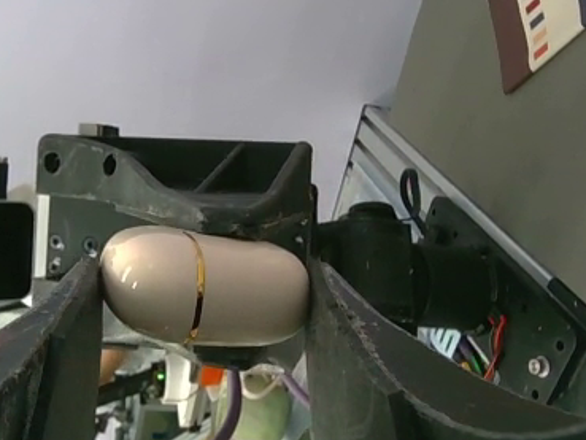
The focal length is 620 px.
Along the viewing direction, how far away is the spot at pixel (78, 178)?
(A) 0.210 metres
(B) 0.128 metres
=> A
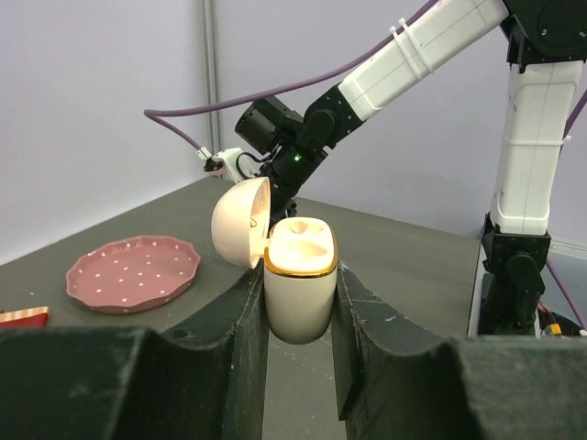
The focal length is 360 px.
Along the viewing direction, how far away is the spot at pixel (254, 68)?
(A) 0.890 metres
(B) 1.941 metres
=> A
